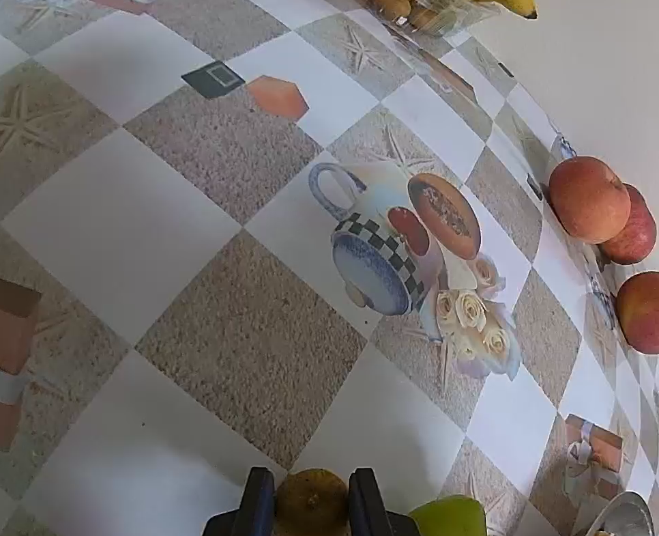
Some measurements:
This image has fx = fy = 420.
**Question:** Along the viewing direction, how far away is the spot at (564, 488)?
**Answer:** 19.9 centimeters

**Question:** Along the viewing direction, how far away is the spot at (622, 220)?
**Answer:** 27.1 centimeters

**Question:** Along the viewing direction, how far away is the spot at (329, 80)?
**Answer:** 20.9 centimeters

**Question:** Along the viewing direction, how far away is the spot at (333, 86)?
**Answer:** 20.8 centimeters

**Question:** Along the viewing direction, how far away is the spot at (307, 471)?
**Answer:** 11.5 centimeters

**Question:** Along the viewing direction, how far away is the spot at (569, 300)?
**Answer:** 25.0 centimeters

